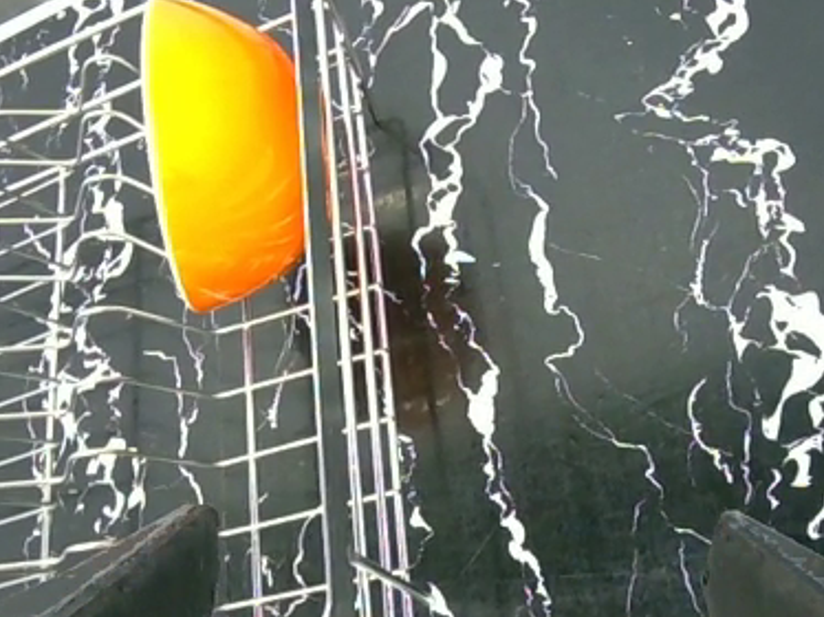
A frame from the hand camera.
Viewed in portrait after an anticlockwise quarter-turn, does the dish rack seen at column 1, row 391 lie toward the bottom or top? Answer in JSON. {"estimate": "bottom"}
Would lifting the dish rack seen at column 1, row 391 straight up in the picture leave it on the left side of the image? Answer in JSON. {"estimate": "yes"}
